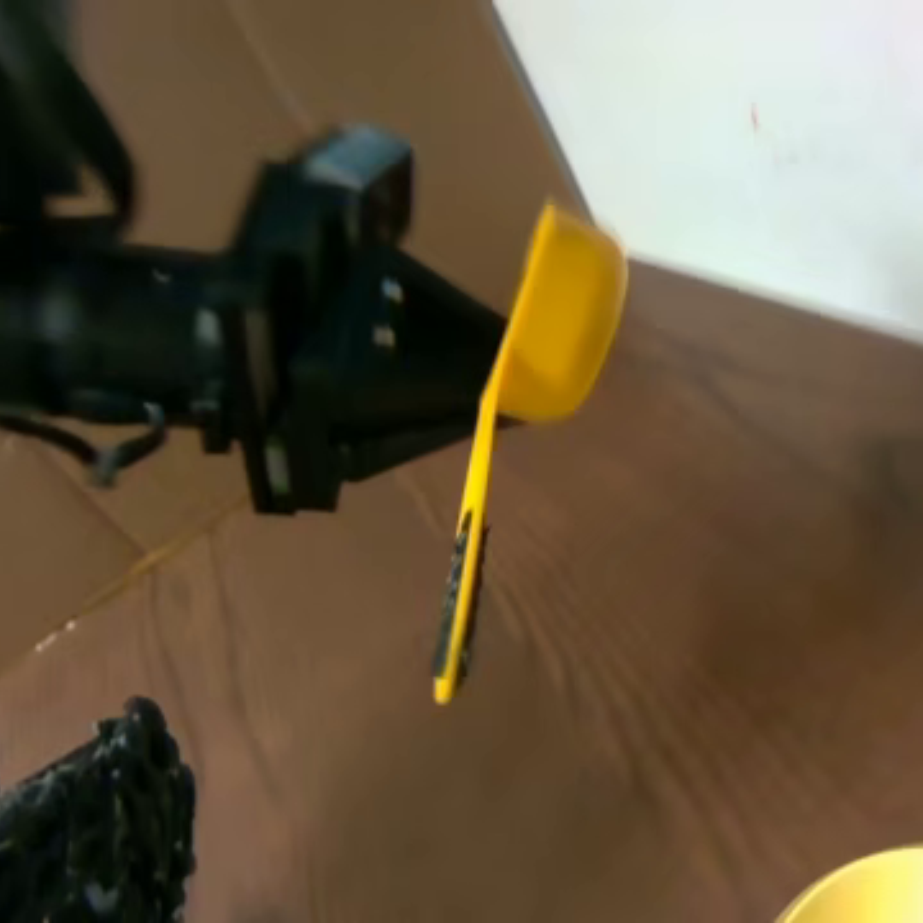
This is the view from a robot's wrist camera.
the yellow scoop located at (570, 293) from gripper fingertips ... 16.1cm
